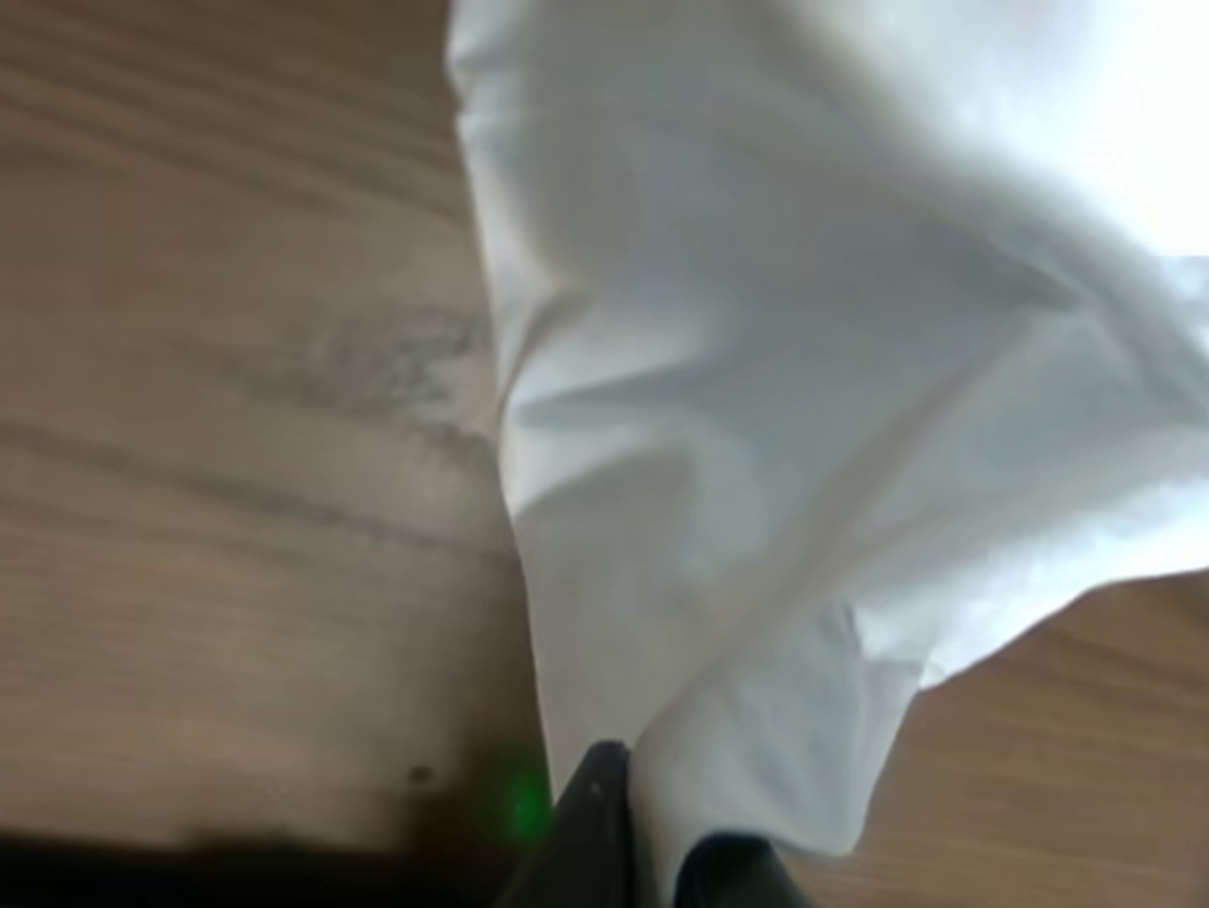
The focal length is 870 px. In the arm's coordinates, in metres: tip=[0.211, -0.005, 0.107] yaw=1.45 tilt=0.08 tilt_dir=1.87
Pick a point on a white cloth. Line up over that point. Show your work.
White cloth: pixel (994, 283)
Where the gripper would land: (615, 418)
Offset right in the image: about 0.088 m
Offset up in the image: about 0.030 m
Image right, in the arm's axes = (cos(yaw), sin(yaw)) = (cos(1.45), sin(1.45)) = (0.121, 0.993)
Image up, in the arm's axes = (-sin(yaw), cos(yaw)) = (-0.993, 0.121)
Move = offset right * image right + offset up * image up = 0.088 * (0.121, 0.993) + 0.030 * (-0.993, 0.121) = (-0.019, 0.091) m
Target = tip + move = (0.211, -0.005) + (-0.019, 0.091) = (0.192, 0.086) m
Length of the move = sqrt((-0.019)^2 + 0.091^2) = 0.093 m
Lined up already (within 0.02 m)? 0.093 >= 0.02, so no
